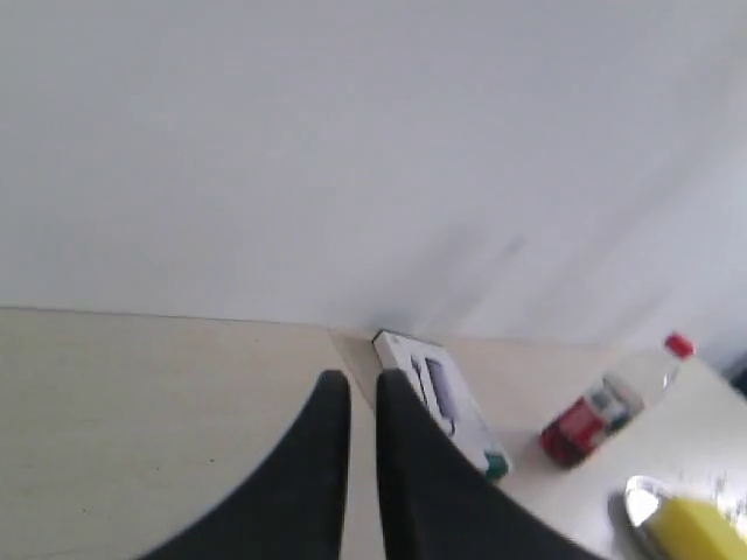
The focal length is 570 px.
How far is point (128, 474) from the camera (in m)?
0.41
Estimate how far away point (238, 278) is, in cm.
56.6
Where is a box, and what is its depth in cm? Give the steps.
Location: (439, 385)
Edges: (390, 331), (511, 464)
Size in the image = sqrt((511 - 390)^2 + (464 - 331)^2) = 180 px
Real size: about 20.5 cm
Depth = focal length * real size / size in the image = 570 * 20.5 / 180 = 64.9 cm
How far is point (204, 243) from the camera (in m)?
0.52
